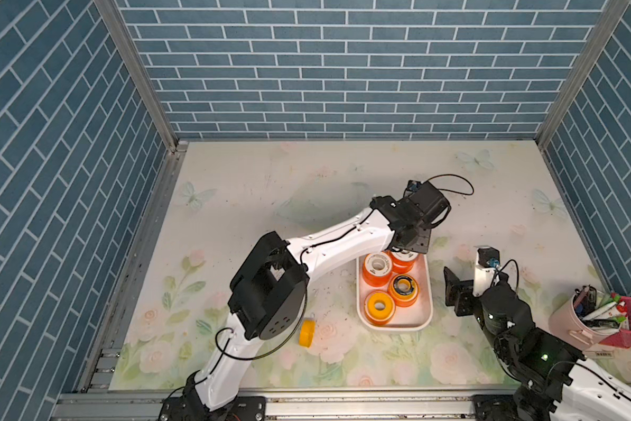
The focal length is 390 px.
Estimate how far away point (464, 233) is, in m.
1.028
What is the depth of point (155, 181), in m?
1.188
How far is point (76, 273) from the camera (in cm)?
82.3
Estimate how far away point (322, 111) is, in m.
1.186
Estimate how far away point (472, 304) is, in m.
0.732
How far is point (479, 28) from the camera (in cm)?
98.3
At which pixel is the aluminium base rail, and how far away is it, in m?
(485, 414), 0.750 m
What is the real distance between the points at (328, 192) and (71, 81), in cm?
66.4
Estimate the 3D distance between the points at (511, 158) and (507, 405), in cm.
70.8
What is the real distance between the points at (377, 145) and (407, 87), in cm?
21.2
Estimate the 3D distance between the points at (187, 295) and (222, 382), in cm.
35.6
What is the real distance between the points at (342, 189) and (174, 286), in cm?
50.4
